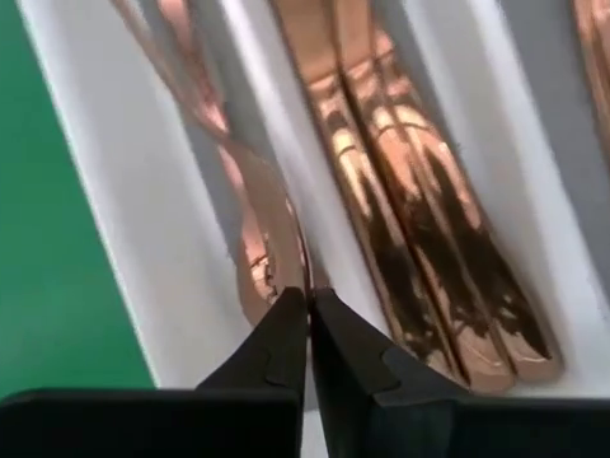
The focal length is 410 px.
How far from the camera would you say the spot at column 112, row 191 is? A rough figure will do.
0.13 metres
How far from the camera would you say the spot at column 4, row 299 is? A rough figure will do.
0.20 metres
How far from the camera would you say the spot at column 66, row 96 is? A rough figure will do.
0.12 metres
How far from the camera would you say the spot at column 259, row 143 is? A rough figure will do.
0.15 metres
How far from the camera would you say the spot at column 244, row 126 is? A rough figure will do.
0.15 metres
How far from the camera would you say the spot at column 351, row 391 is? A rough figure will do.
0.07 metres
